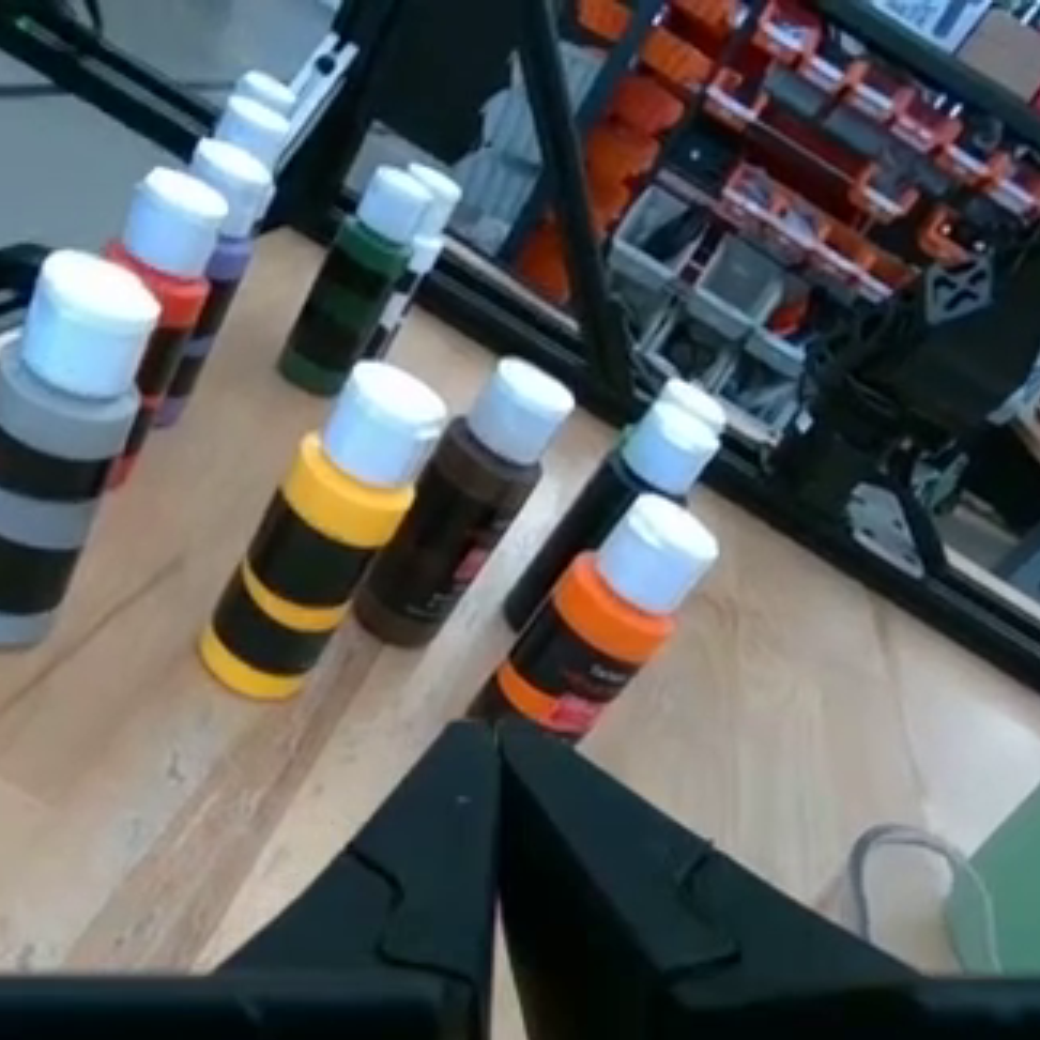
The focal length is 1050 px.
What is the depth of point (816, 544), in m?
0.620
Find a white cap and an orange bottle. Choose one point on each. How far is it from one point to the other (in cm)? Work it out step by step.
White cap: pixel (386, 422), depth ≈ 25.6 cm
Orange bottle: pixel (598, 627), depth ≈ 28.4 cm
Offset across the image ≈ 7.7 cm
Depth offset = 28.4 - 25.6 = 2.8 cm
Distance = √(offset across the image² + depth offset²) = √(7.7² + 2.8²) = 8.2 cm
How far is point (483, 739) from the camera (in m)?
0.099
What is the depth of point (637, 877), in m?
0.070
